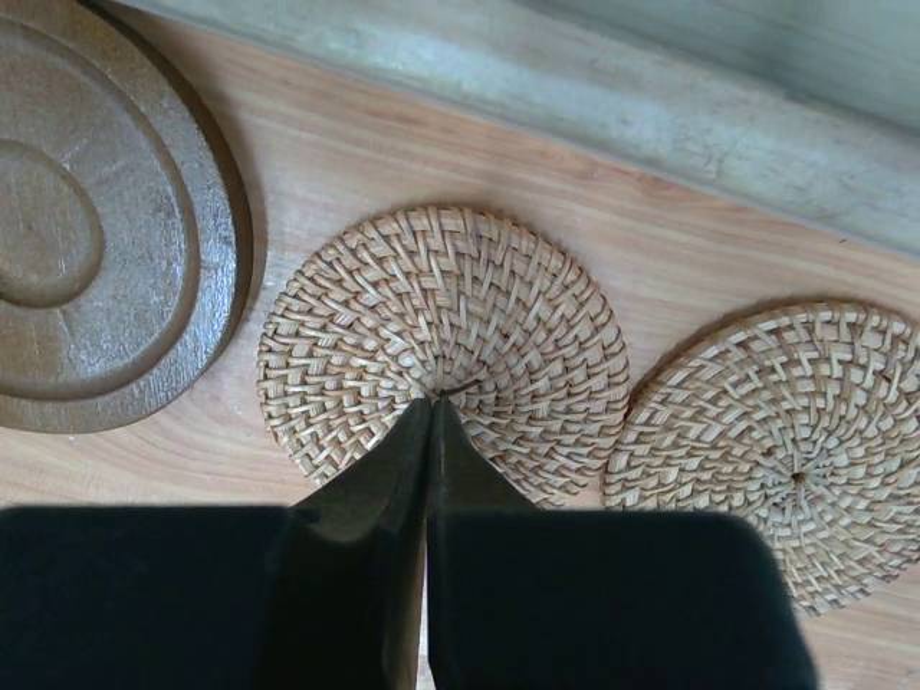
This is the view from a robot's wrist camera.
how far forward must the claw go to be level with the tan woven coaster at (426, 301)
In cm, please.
Approximately 1.7 centimeters.
